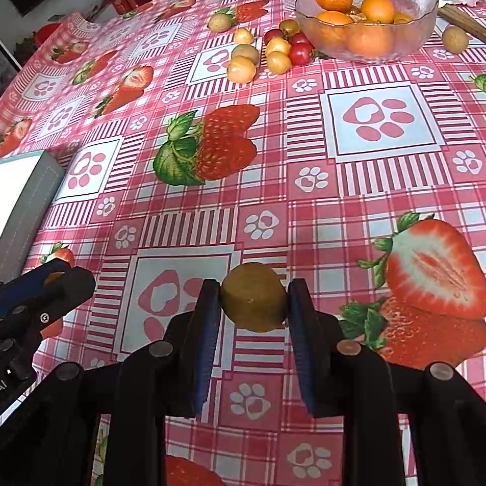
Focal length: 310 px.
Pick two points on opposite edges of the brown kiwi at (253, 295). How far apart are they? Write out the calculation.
True size: about 2.7 cm
Opposite edges: (251, 262), (256, 332)
Apparent size = sqrt((256 - 251)^2 + (332 - 262)^2) = 70 px
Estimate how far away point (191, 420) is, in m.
0.128
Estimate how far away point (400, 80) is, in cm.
20.4
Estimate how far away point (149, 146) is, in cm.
25.0
